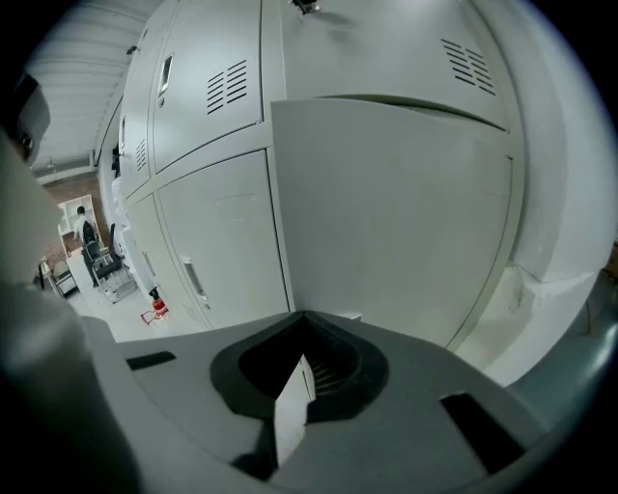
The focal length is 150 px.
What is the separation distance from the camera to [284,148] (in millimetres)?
137

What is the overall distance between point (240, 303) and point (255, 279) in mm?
80

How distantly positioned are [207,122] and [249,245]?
0.185 meters

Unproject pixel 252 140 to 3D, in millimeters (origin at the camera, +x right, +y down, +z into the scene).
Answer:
(-63, -117, 139)

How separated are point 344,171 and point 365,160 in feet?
0.079

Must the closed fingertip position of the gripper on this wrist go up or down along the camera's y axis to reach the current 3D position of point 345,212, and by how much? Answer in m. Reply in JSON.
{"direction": "up", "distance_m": 0.085}

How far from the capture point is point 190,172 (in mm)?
173

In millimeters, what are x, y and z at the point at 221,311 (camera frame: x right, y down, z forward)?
(-193, 151, 281)

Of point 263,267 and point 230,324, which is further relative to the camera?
point 230,324

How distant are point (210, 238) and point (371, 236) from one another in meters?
0.233

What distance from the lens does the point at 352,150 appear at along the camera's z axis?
126mm

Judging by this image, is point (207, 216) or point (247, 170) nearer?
point (247, 170)

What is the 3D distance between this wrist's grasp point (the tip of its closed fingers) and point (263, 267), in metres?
0.113

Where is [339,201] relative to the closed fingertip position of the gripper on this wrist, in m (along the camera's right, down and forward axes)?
(0.039, -0.096, 0.036)

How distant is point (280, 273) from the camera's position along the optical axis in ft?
0.654

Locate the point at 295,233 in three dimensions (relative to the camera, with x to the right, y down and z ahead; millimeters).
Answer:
(-13, -11, 161)

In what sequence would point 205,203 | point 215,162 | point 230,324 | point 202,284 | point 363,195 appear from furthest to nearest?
point 230,324
point 202,284
point 205,203
point 215,162
point 363,195

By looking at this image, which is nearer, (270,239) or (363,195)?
(363,195)

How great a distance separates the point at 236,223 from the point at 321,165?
5.20 inches

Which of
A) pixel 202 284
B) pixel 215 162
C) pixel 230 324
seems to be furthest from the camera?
pixel 230 324

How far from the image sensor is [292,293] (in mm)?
209

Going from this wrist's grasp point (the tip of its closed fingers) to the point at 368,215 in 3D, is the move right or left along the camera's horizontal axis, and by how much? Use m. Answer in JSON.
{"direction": "right", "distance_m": 0.069}

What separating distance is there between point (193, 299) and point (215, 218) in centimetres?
26.5

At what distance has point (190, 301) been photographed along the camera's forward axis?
12.36 inches

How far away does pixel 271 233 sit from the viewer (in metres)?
0.178

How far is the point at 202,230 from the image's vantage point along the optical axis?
0.207 metres

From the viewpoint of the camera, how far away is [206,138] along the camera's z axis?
0.485 ft
